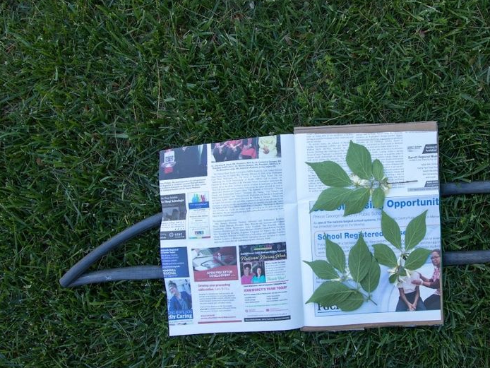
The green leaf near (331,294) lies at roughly 101.2 centimeters from the camera.
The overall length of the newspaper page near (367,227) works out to 41.1 centimeters.
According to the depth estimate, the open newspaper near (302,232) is 104.1 centimeters from the camera.
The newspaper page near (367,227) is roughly 28.9 centimeters across.
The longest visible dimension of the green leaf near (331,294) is 10.6 centimeters.
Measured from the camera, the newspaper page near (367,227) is 104.1 centimeters away.
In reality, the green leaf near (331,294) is 4.9 centimeters wide.
